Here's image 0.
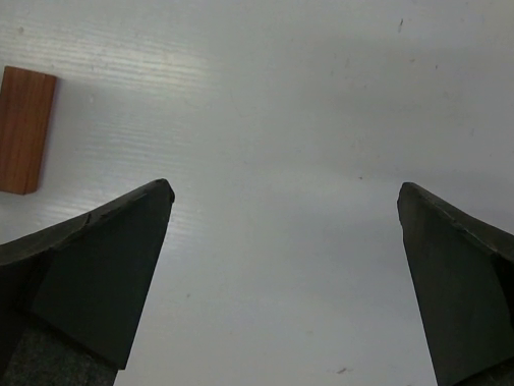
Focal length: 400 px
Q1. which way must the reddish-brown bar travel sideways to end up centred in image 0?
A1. right

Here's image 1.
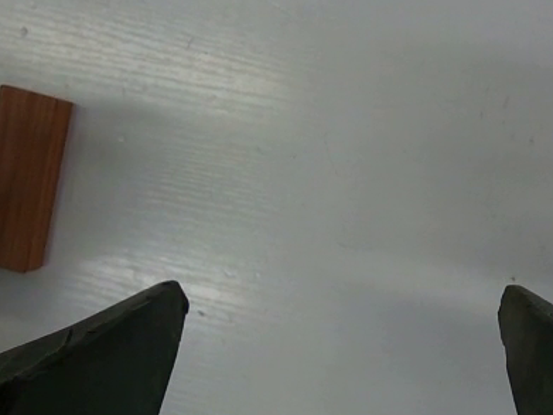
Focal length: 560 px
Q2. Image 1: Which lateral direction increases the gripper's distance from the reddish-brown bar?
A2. right

